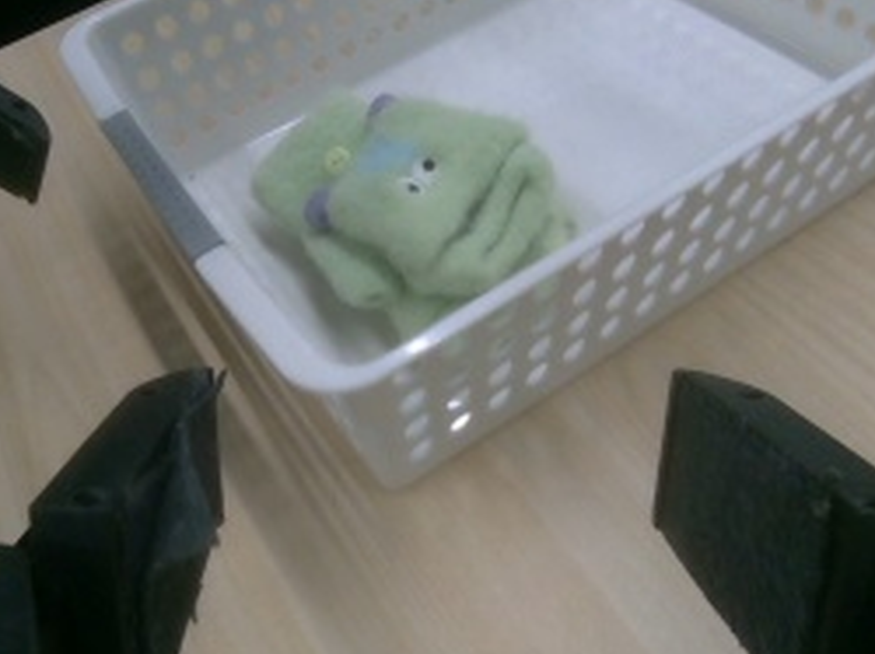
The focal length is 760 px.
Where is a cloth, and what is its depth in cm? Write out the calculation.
Location: (404, 183)
Edge pixels: (323, 268), (509, 120)
Apparent span = √((509 − 323)² + (268 − 120)²) = 238 px
Physical span ≈ 8.3 cm
Distance from the camera = focal length × physical span ÷ apparent span = 760 × 8.3 ÷ 238 = 26.5 cm
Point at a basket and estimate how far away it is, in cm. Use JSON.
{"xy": [722, 78], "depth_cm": 33.5}
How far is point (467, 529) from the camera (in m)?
0.242
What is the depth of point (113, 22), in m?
0.292
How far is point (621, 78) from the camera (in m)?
0.346
